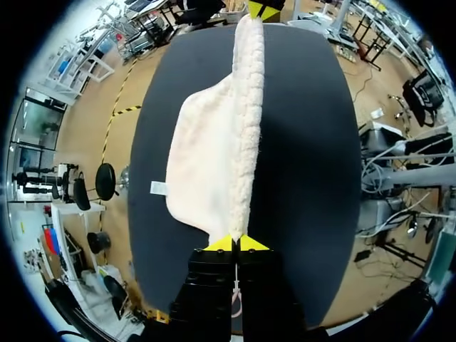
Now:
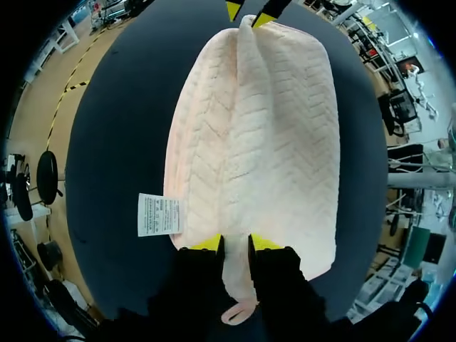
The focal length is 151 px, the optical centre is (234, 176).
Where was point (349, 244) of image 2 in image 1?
[287, 228]
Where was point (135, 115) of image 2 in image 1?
[156, 151]
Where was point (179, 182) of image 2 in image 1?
[170, 176]
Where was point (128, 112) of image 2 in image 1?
[154, 150]
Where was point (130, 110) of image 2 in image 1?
[154, 149]
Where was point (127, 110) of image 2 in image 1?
[154, 149]
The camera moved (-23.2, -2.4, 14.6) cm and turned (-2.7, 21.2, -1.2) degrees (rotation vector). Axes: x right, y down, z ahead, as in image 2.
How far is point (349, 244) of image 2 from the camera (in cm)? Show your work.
In image 1: (287, 228)
Lens distortion: too large to triangulate
Estimated depth: about 21.0 cm
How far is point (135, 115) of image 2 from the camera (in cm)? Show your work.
In image 1: (156, 151)
Lens distortion: too large to triangulate
Estimated depth: about 13.0 cm
